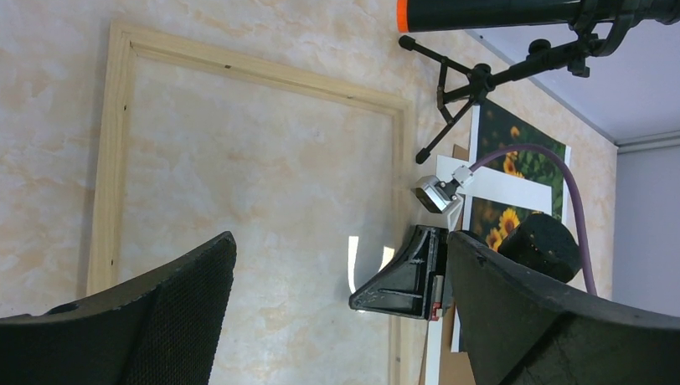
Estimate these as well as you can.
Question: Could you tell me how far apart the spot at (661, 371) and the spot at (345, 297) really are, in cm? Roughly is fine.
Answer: ~38 centimeters.

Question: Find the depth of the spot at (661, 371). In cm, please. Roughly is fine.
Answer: ~5 centimeters.

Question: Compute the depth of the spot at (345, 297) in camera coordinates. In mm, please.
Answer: ~417 millimeters.

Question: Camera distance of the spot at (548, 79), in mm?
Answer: ~676 millimeters.

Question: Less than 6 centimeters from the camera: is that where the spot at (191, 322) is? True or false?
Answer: False.

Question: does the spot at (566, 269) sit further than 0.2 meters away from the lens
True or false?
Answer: True.

